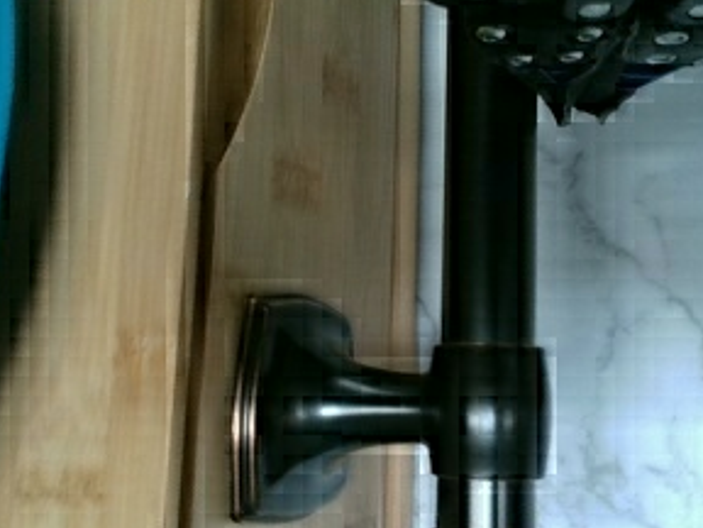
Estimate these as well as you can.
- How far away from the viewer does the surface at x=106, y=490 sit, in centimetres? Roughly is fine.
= 14
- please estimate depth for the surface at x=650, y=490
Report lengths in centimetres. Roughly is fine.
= 20
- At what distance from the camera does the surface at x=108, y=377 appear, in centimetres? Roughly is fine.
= 14
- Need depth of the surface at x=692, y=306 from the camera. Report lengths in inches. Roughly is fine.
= 8
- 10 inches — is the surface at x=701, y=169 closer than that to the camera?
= yes
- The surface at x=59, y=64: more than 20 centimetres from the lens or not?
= no
